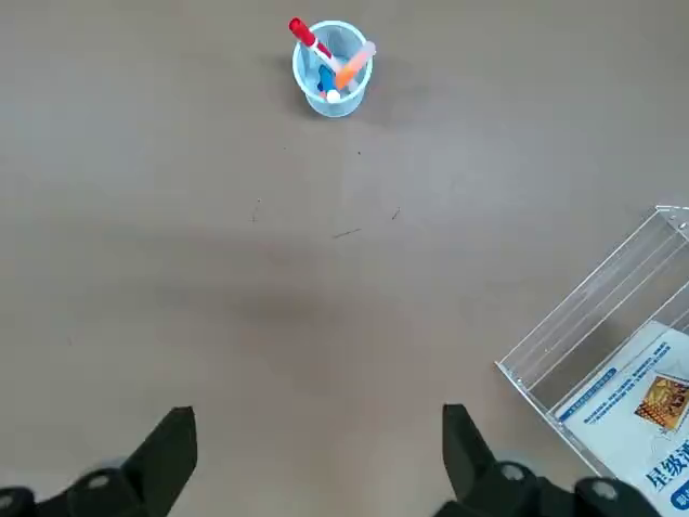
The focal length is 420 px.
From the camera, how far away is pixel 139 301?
61.9 centimetres

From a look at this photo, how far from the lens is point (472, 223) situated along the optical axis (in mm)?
587

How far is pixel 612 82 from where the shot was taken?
1.822 feet

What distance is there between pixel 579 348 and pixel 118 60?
0.77 m

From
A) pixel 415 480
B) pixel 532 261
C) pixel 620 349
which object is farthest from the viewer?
pixel 415 480

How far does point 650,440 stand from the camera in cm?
42.6

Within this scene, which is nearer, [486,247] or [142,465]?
[142,465]

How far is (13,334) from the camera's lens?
2.079 feet

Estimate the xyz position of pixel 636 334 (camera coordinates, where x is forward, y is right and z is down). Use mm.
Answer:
(515, 362, 94)

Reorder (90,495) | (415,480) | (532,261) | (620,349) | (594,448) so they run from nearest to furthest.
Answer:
(90,495), (594,448), (620,349), (532,261), (415,480)

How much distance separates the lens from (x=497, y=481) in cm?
9.2

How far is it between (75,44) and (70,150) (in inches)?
5.58

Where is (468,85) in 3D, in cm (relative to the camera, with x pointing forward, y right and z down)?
(56.3, 16.7, -23.4)

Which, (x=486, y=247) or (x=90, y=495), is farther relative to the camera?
(x=486, y=247)

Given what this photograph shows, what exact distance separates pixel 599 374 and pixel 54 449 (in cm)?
80.3

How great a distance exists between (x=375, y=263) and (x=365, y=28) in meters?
0.32

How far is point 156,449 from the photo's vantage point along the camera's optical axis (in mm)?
115

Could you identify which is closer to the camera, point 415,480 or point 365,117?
point 365,117

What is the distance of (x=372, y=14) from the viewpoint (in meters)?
0.56

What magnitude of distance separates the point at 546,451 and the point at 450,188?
1.389ft

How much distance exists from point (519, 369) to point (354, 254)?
0.29m

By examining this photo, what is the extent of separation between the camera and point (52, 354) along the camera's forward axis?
2.086 feet

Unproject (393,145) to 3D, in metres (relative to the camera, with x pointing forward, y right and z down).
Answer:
(0.577, 0.068, -0.155)
